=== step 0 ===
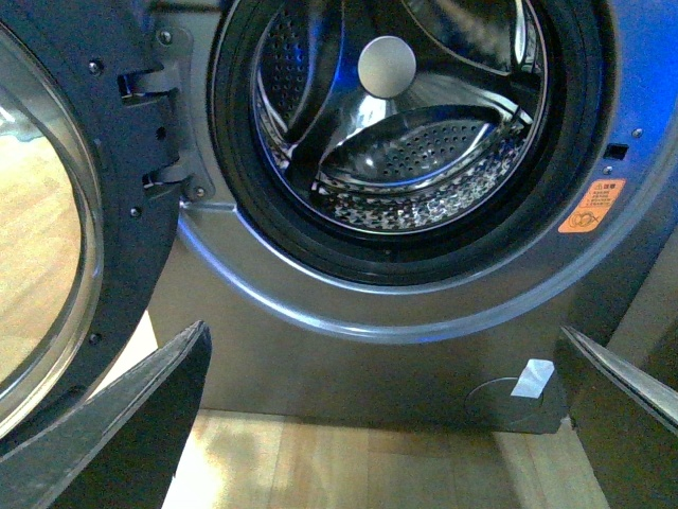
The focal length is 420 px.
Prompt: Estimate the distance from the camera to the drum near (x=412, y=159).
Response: About 34.3 in

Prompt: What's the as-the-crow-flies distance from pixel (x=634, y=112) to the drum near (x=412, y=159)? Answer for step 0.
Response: About 20.2 in

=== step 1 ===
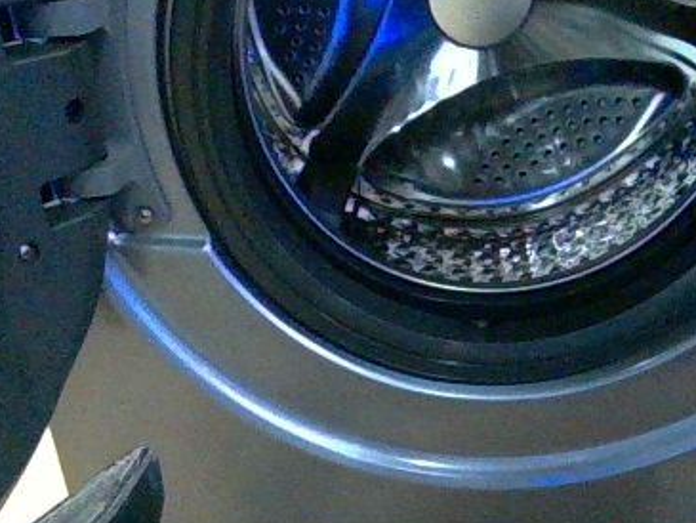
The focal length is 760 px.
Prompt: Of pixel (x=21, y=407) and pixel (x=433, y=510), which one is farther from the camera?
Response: Pixel (x=433, y=510)

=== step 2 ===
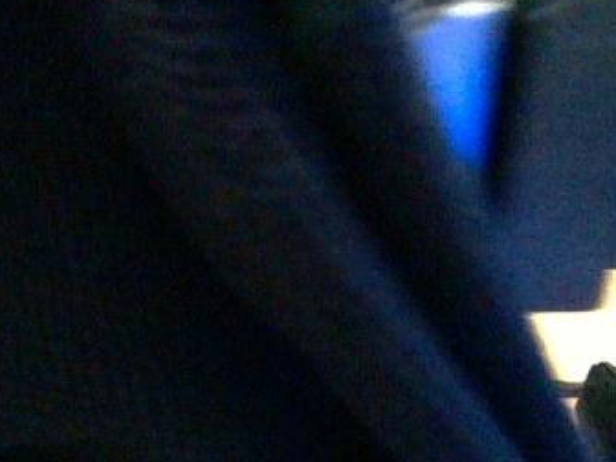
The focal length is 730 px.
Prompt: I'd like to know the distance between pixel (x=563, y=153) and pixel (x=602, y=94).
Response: About 0.3 in

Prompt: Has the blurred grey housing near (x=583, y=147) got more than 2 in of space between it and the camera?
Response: Yes

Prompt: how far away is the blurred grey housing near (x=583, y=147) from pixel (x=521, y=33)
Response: About 0.6 in

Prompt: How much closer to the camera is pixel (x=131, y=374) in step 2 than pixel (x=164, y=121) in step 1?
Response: 15.1 in

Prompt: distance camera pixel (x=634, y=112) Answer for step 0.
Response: About 14.9 in

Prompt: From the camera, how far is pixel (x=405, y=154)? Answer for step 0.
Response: About 34.2 in

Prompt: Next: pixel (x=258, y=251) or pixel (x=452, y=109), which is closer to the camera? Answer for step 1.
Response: Pixel (x=258, y=251)

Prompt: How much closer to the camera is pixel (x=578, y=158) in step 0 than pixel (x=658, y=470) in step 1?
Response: 3.9 in

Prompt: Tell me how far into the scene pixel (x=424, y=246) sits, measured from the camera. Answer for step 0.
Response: About 21.3 in

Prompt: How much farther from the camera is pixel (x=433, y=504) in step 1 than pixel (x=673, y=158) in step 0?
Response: 6.3 in

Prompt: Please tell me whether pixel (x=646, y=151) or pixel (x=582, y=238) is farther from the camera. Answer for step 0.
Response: Pixel (x=582, y=238)

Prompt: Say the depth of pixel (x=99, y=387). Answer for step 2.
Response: About 2.2 in

